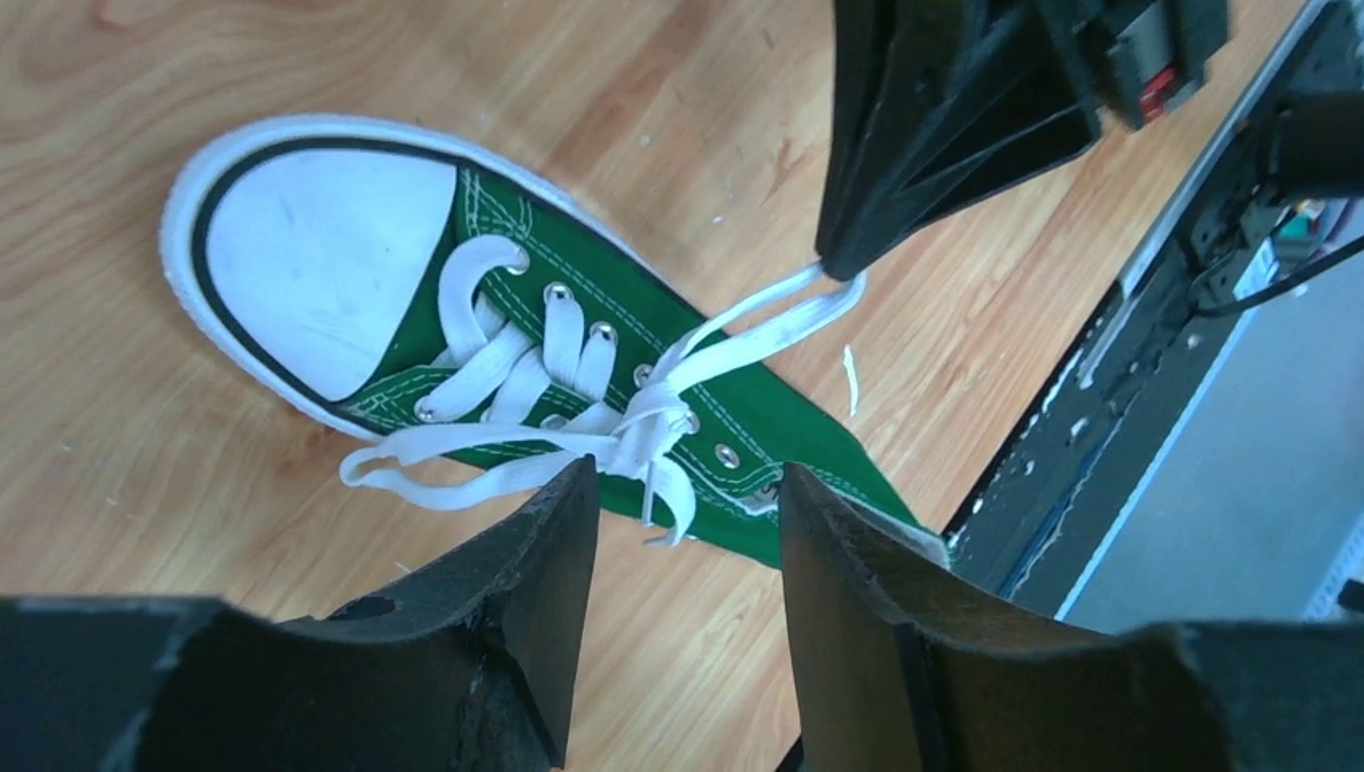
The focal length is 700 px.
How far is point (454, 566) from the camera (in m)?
0.09
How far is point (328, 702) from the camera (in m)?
0.04
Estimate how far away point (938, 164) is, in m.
0.18
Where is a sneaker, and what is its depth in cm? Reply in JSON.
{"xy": [394, 274], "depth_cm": 18.0}
